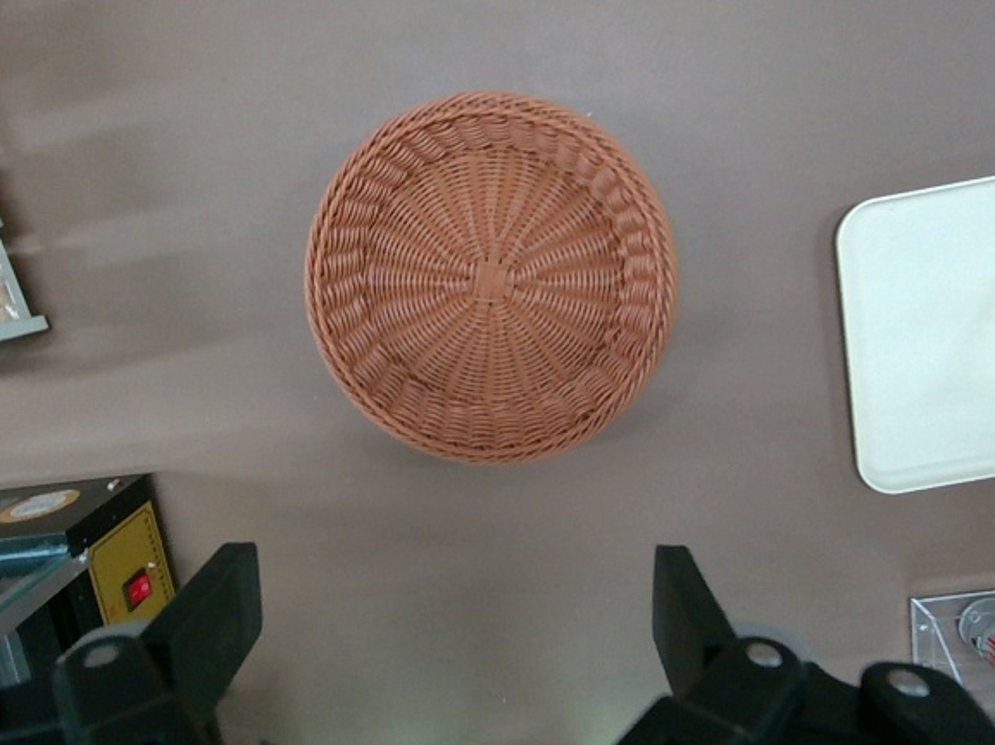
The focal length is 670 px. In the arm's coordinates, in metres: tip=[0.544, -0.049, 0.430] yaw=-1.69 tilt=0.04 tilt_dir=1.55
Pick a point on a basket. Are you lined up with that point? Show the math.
Basket: pixel (490, 276)
Where the gripper would land: (513, 318)
Offset right in the picture ≈ -0.020 m
Offset up in the picture ≈ 0.037 m
Picture right, in the arm's axes = (cos(yaw), sin(yaw)) = (cos(-1.69), sin(-1.69)) = (-0.119, -0.993)
Picture up, in the arm's axes = (-sin(yaw), cos(yaw)) = (0.993, -0.119)
Move = offset right × picture right + offset up × picture up = -0.020 × (-0.119, -0.993) + 0.037 × (0.993, -0.119) = (0.039, 0.015) m
New position = tip + move = (0.544, -0.049) + (0.039, 0.015) = (0.583, -0.034) m
Distance to move = √(0.039² + 0.015²) = 0.042 m
Lined up (within 0.02 m)? 0.042 ≥ 0.02, so no
